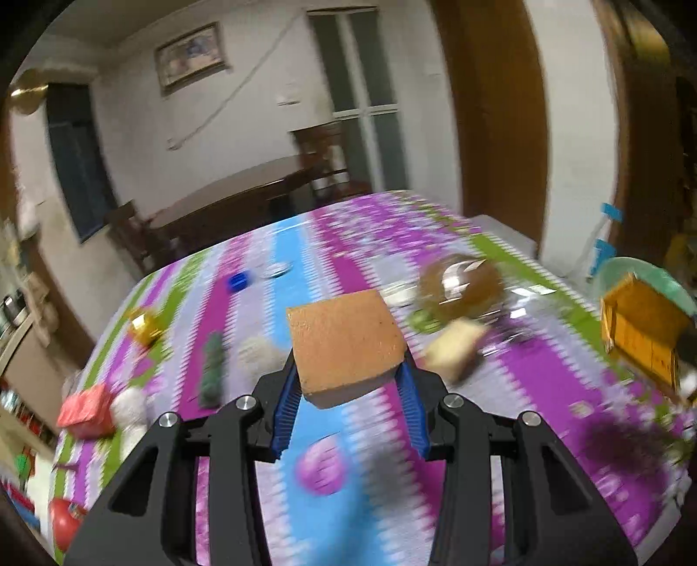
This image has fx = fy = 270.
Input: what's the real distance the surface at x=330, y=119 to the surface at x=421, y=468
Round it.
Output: 247 centimeters
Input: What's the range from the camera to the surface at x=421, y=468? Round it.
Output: 15 centimeters
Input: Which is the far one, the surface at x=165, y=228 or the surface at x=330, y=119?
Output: the surface at x=330, y=119
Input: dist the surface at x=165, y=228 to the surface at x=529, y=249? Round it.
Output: 228 centimeters
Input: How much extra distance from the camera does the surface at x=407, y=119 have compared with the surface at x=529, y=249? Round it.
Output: 53 centimeters
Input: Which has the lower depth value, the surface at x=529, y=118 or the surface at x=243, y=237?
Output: the surface at x=243, y=237
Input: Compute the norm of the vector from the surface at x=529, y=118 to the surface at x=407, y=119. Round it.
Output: 127 centimeters
